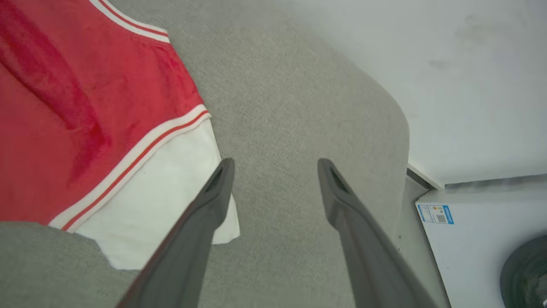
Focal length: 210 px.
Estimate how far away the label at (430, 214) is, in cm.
73.5
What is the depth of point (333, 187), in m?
0.089
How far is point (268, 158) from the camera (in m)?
0.247
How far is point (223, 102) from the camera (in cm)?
23.8
